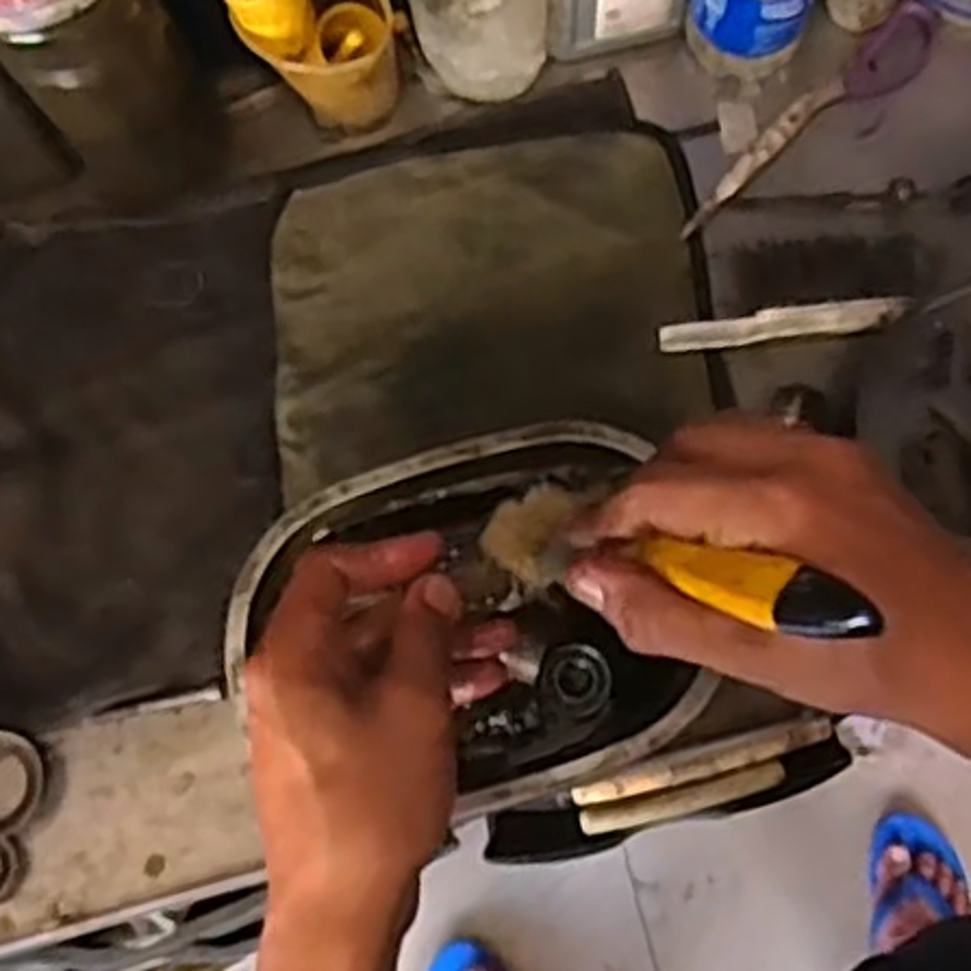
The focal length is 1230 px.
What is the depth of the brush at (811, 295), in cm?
62.7
